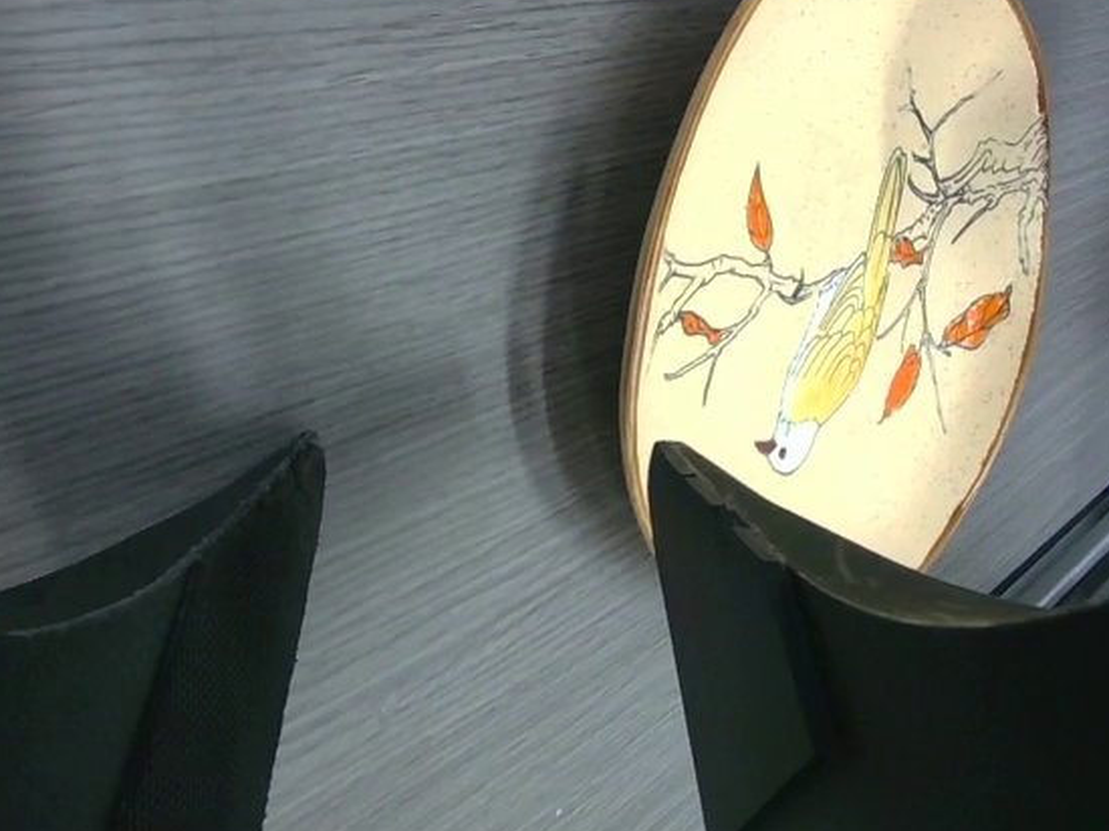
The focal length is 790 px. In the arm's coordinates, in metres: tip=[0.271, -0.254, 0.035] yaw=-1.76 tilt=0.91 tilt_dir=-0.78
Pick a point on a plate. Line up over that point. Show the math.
Plate: at (837, 287)
Where the gripper would land: (430, 433)
Offset right in the picture: about 0.129 m
Offset up in the picture: about 0.027 m
Picture right, in the arm's axes = (cos(yaw), sin(yaw)) = (cos(-1.76), sin(-1.76)) = (-0.188, -0.982)
Picture up, in the arm's axes = (-sin(yaw), cos(yaw)) = (0.982, -0.188)
Move = offset right * picture right + offset up * picture up = 0.129 * (-0.188, -0.982) + 0.027 * (0.982, -0.188) = (0.002, -0.132) m
New position = tip + move = (0.271, -0.254) + (0.002, -0.132) = (0.273, -0.386) m
Distance to move = sqrt(0.002^2 + (-0.132)^2) = 0.132 m
Already lined up (within 0.02 m)? 0.132 >= 0.02, so no
